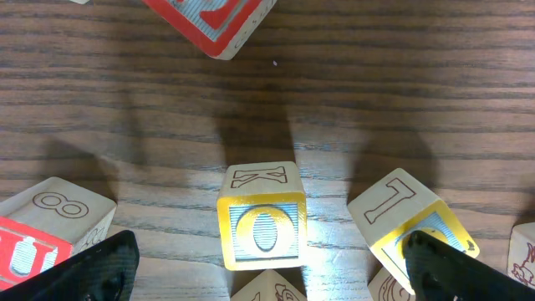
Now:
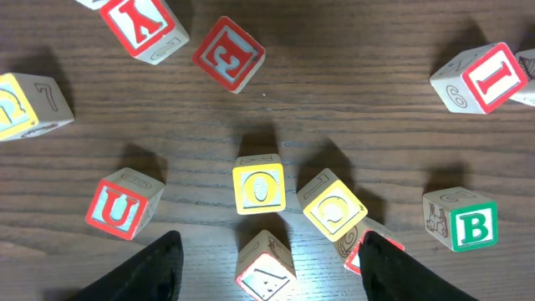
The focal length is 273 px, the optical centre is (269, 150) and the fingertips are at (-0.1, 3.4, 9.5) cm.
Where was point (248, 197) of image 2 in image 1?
[244, 245]
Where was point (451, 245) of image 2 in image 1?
out of view
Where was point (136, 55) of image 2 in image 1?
out of view
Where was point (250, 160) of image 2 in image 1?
[249, 178]
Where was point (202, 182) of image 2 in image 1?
[175, 201]
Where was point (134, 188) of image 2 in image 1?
[48, 224]
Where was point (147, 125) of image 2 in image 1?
[79, 111]
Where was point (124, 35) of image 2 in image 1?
out of view
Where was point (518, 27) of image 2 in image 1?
out of view
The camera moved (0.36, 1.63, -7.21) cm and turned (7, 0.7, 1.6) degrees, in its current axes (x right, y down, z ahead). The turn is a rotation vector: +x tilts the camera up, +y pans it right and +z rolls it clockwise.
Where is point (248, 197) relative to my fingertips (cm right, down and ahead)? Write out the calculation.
In image 1: (244, 245)
Lens distortion: small
With the camera's turn undone = (244, 245) rotated by (-7, -0.7, -1.6) degrees = (243, 285)
Parallax in y = 285 − 197 = 88 px
Pixels from centre = 285 − 150 = 135 px
Depth = (focal length × move down − pixels from centre × move ahead) / parallax = (273 × 1.63 − 135 × (-7.21)) / 88 = (444.99 − (-973.35)) / 88 = 1418.34 / 88 = 16.1 cm
Right of the camera = (x − centre x) × depth / focal length = (248 − 269) × 16.1 / 273 = -1.2 cm
Down from the camera = (y − centre y) × depth / focal length = (197 − 150) × 16.1 / 273 = 2.8 cm
Offset = (right, down, depth) − fingertips = (-1.2, 2.8, 16.1) − (-0.1, 3.4, 9.5) = (-1.1, -0.6, 6.6) cm
Is that point where the fingertips would close? no
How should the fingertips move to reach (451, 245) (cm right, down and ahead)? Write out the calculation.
In image 1: out of view, so can't triangulate
Depth by eye ≈ 17.2 cm
Right of the camera ≈ 11.6 cm
Down from the camera ≈ 6.1 cm
Offset = (right, down, depth) − fingertips = (11.6, 6.1, 17.2) − (-0.1, 3.4, 9.5) = (11.7, 2.7, 7.7) cm
Is that point where the fingertips would close? no
